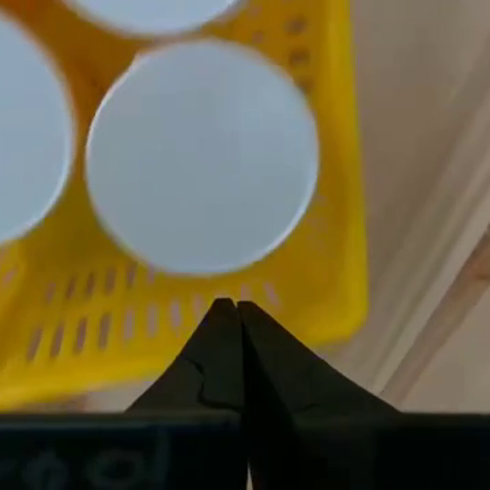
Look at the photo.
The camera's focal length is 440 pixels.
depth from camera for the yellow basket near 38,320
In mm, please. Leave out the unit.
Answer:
141
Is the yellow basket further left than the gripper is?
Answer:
yes
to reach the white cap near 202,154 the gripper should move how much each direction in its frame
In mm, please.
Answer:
left 10 / up 44 / back 13
